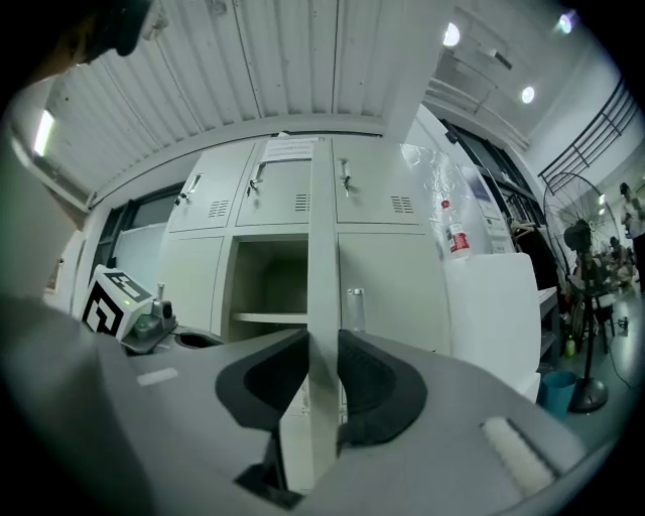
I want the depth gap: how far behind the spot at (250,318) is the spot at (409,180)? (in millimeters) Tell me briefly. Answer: The spot at (409,180) sits 99 mm further back.
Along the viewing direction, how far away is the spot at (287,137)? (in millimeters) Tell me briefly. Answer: It's about 535 mm away.
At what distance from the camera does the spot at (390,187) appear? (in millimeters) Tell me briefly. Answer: Roughly 450 mm from the viewpoint.
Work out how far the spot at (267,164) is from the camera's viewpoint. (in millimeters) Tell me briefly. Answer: It's roughly 479 mm from the lens.
